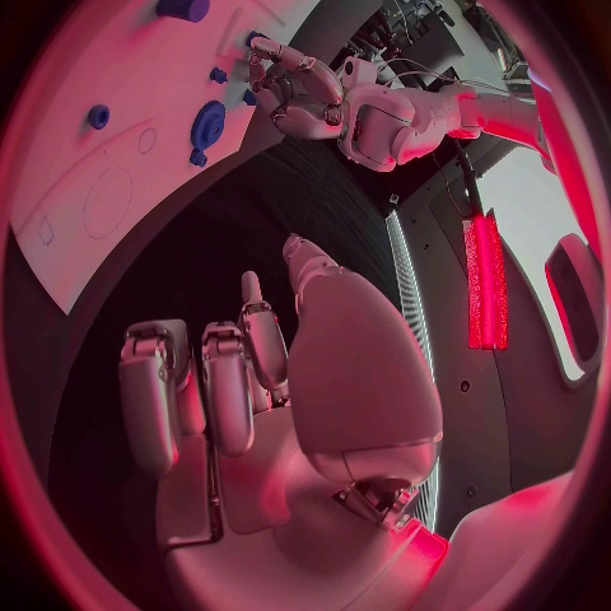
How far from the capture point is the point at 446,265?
137.1cm

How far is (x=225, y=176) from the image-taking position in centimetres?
39.0

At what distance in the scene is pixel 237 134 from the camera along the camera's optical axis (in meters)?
0.266

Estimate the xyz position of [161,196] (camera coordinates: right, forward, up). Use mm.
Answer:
(-198, 176, 123)

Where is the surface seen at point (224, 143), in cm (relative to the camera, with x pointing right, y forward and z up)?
(-14.4, 25.0, 24.5)

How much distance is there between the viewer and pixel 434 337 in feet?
4.035

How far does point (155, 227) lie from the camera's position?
0.219 metres

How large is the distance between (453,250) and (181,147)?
2132 mm

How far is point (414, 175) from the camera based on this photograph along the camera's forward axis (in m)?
2.124

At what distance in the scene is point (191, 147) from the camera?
175 mm

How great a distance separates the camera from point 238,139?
0.286 m

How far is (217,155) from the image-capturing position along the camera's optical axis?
257mm

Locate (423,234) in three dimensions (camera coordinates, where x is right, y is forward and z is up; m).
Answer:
(1.556, 1.796, 0.720)
